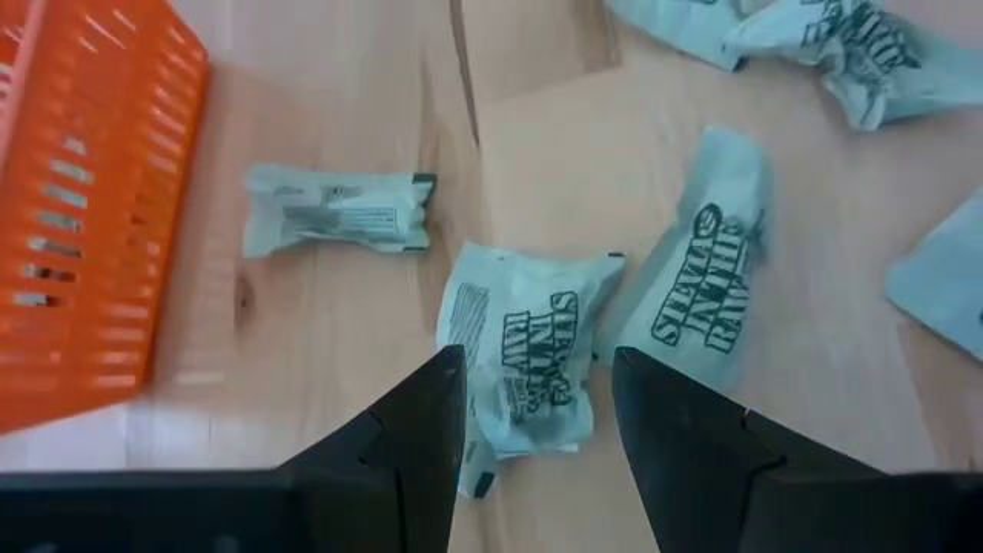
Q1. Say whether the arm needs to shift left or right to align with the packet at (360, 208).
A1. left

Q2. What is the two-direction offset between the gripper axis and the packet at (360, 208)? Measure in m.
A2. left 0.049, up 0.027

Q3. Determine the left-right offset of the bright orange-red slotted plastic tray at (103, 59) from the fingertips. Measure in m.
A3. left 0.119

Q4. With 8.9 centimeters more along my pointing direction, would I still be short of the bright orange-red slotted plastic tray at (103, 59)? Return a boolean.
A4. False

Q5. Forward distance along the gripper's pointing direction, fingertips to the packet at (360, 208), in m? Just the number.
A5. 0.043

